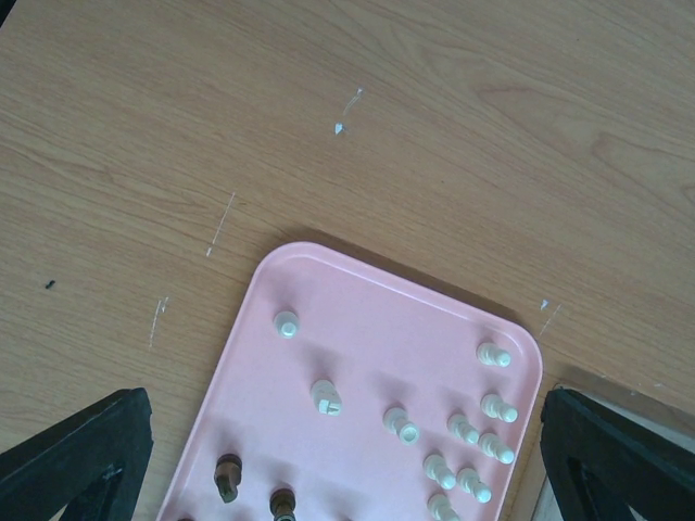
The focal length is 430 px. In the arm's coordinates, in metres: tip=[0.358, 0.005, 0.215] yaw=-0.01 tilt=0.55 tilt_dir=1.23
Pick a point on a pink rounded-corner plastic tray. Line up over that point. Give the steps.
Pink rounded-corner plastic tray: pixel (394, 342)
Going straight down, the gripper lands at: (290, 337)
Gap right in the picture ≈ 0.073 m
Gap up in the picture ≈ -0.004 m
Picture right, in the arm's axes = (cos(yaw), sin(yaw)) = (cos(-0.01), sin(-0.01)) = (1.000, -0.010)
Picture up, in the arm's axes = (-sin(yaw), cos(yaw)) = (0.010, 1.000)
Move = gap right × picture right + gap up × picture up = 0.073 × (1.000, -0.010) + (-0.004) × (0.010, 1.000) = (0.073, -0.005) m
Target = tip + move = (0.358, 0.005) + (0.073, -0.005) = (0.431, 0.000) m
Length of the move = √(0.073² + (-0.005)²) = 0.073 m
Already lined up (within 0.02 m)? 0.073 ≥ 0.02, so no
